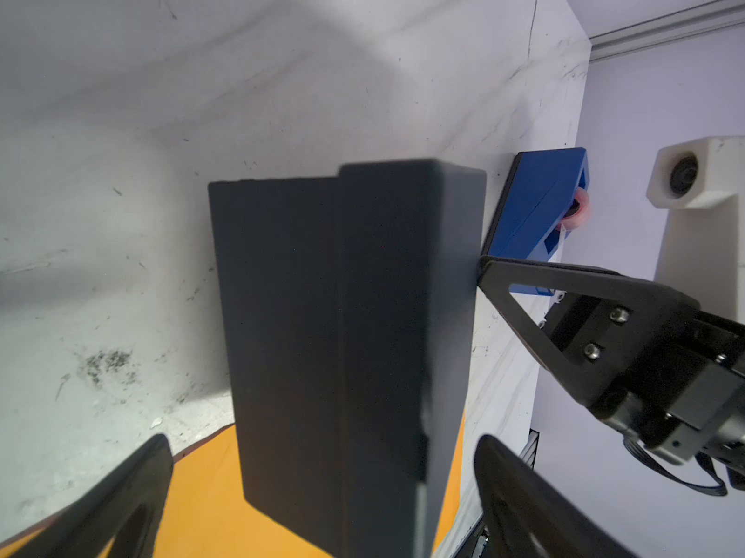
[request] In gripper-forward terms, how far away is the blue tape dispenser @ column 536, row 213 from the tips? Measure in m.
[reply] Around 0.264 meters
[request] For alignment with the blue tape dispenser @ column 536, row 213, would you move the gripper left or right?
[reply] Right
